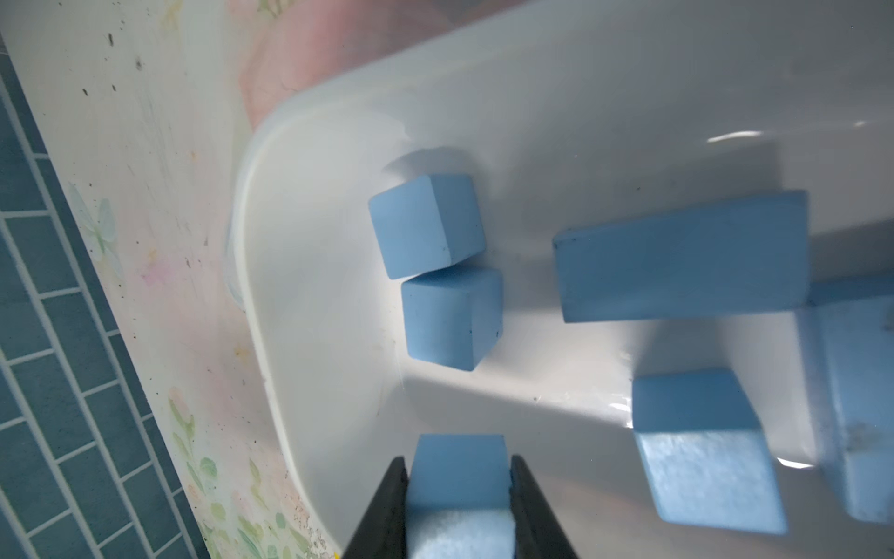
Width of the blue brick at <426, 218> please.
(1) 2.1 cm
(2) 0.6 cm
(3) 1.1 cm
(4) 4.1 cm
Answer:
4
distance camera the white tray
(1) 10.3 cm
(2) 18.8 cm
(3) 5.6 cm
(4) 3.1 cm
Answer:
1
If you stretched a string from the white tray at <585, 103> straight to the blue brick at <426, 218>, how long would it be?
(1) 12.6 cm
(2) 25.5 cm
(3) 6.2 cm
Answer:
3
